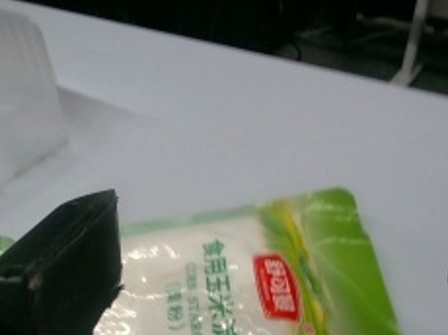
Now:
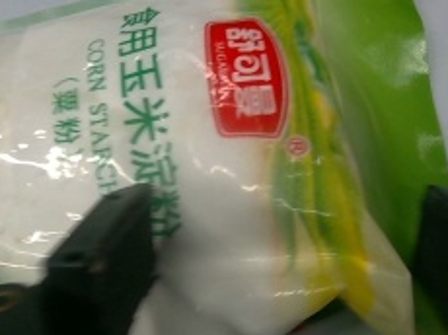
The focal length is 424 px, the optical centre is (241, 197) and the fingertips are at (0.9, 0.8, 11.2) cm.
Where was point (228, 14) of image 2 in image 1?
[263, 249]
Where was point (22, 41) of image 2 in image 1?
[140, 256]
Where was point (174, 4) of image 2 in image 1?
[231, 239]
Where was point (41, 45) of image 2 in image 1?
[155, 261]
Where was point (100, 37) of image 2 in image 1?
[192, 261]
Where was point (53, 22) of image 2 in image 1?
[154, 241]
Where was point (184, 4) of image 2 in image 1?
[237, 240]
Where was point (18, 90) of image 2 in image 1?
[141, 287]
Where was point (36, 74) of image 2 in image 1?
[153, 279]
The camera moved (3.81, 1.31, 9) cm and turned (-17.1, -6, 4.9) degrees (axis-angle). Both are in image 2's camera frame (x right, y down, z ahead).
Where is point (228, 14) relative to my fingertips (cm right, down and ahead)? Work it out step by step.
Match in image 1: (263, 249)
Lens distortion: small
Corrected for the turn = (263, 249) rotated by (17.1, 6, -4.9) degrees = (308, 117)
Parallax in y = 117 − 14 = 103 px
Pixels from centre = 117 − 197 = -80 px
Depth = (focal length × move down − pixels from centre × move ahead) / parallax = (424 × 1.31 − (-80) × 9) / 103 = (555.44 − (-720)) / 103 = 1275.44 / 103 = 12.4 cm
Right of the camera = (x − centre x) × depth / focal length = (228 − 241) × 12.4 / 424 = -0.4 cm
Down from the camera = (y − centre y) × depth / focal length = (14 − 197) × 12.4 / 424 = -5.4 cm
From the fingertips = (right, down, depth) − fingertips = (-0.4, -5.4, 12.4) − (0.9, 0.8, 11.2) = (-1.3, -6.2, 1.2) cm
Would closing now pinch that exact spot? no
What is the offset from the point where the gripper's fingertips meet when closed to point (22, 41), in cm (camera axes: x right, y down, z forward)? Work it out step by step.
Match in image 1: (140, 256)
Lens distortion: small
Corrected for the turn = (140, 256) rotated by (17.1, 6, -4.9) degrees = (186, 135)
Parallax in x = 186 − 22 = 164 px
Pixels from centre = 186 − 241 = -55 px
Depth = (focal length × move right − pixels from centre × move ahead) / parallax = (424 × 3.81 − (-55) × 9) / 164 = (1615.44 − (-495)) / 164 = 2110.44 / 164 = 12.9 cm
Right of the camera = (x − centre x) × depth / focal length = (22 − 241) × 12.9 / 424 = -6.7 cm
Down from the camera = (y − centre y) × depth / focal length = (41 − 197) × 12.9 / 424 = -4.7 cm
From the fingertips = (right, down, depth) − fingertips = (-6.7, -4.7, 12.9) − (0.9, 0.8, 11.2) = (-7.6, -5.5, 1.7) cm
Would closing now pinch that exact spot? no
